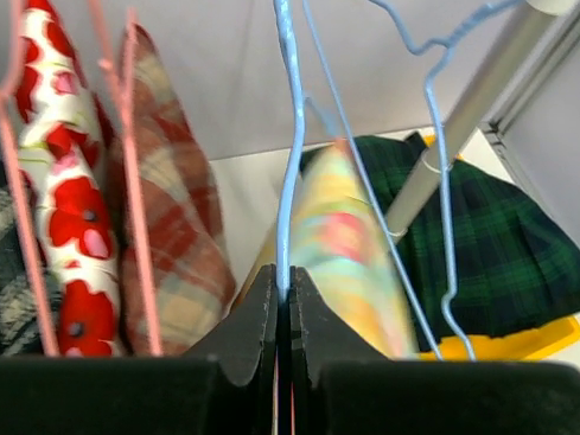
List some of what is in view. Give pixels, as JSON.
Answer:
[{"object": "red-flowered garment", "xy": [62, 222]}, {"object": "skirt", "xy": [346, 245]}]

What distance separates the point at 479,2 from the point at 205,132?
424 millimetres

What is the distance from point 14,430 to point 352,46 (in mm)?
647

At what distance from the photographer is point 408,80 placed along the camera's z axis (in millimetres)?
724

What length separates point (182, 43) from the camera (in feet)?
1.733

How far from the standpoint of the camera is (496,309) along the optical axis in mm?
610

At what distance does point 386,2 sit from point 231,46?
0.662ft

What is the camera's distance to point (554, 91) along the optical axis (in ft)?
2.610

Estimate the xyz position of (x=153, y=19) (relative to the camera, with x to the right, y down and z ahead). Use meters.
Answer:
(-0.146, -0.212, 0.490)

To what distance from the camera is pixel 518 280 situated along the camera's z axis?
0.608m

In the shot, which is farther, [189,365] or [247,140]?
[247,140]

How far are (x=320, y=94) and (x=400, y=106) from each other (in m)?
0.170

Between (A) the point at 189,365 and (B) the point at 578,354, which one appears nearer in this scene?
(A) the point at 189,365

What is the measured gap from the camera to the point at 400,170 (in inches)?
24.59

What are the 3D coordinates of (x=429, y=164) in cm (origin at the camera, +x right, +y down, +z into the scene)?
(10.2, -3.9, 33.6)

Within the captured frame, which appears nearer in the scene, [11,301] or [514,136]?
[11,301]

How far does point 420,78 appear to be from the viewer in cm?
73.2

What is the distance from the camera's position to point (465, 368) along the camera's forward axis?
3.4 centimetres
